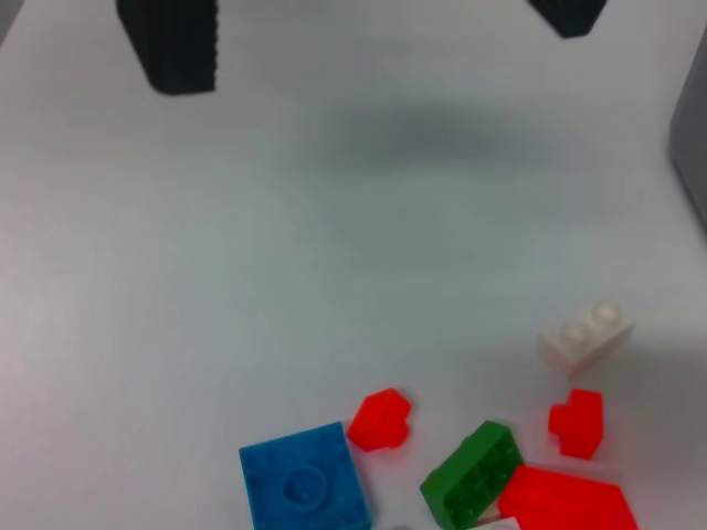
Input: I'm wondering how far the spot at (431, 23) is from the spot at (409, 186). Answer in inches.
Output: roughly 5.4 inches
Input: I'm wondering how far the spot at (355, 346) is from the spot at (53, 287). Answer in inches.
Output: roughly 4.6 inches
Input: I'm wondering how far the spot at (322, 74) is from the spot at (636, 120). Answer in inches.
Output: roughly 6.2 inches
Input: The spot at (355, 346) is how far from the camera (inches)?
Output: Somewhere near 9.4 inches.
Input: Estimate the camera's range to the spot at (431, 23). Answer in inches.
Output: Depth: 15.1 inches.
